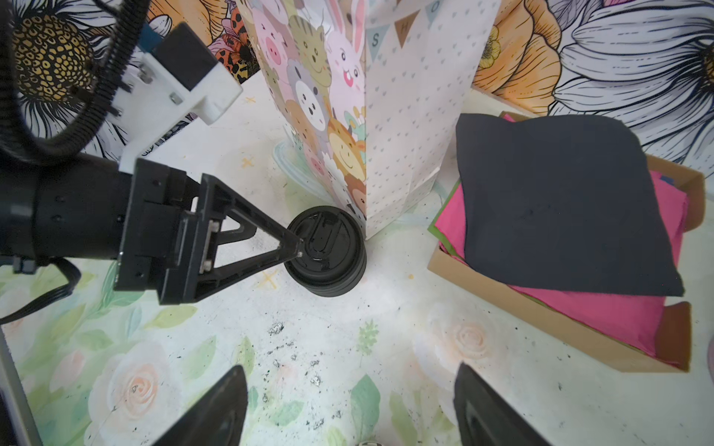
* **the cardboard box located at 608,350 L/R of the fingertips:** right
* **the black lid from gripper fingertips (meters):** 0.165
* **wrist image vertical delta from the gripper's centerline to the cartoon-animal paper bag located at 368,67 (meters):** 0.102 up
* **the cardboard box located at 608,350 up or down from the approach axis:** down
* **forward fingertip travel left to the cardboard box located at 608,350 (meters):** 0.094
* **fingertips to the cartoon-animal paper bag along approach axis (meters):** 0.094
